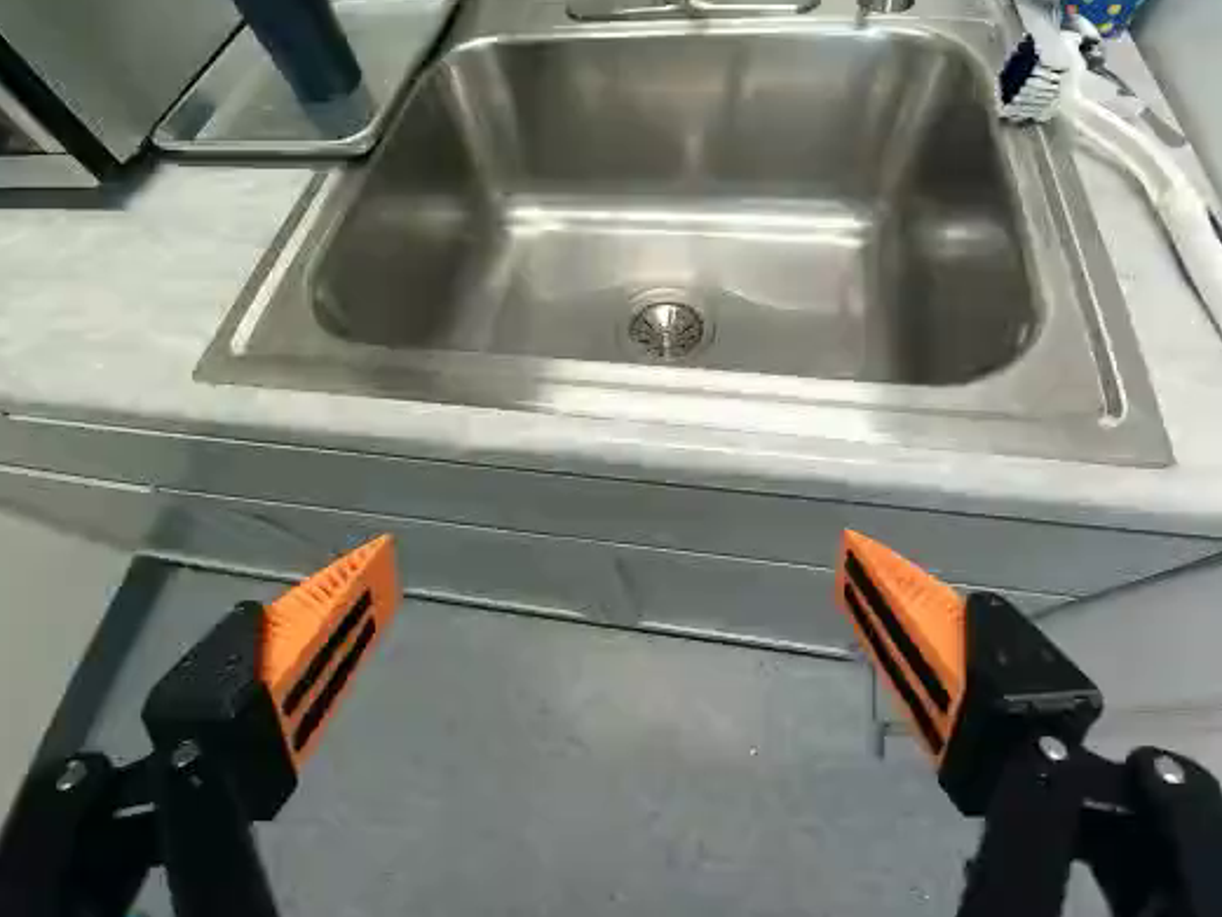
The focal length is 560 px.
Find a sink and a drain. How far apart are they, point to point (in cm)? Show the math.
Sink: at (545, 381), depth ≈ 37.5 cm
Drain: at (667, 324), depth ≈ 66.0 cm
Offset across the image ≈ 14.0 cm
Depth offset = 66.0 - 37.5 = 28.5 cm
Distance = √(offset across the image² + depth offset²) = √(14.0² + 28.5²) = 31.8 cm
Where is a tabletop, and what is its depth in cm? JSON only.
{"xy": [29, 315], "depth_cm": 46.1}
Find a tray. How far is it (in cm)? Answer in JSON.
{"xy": [263, 148], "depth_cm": 52.3}
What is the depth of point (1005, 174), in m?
0.427
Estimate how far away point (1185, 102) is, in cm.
41.9
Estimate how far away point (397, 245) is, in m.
0.553
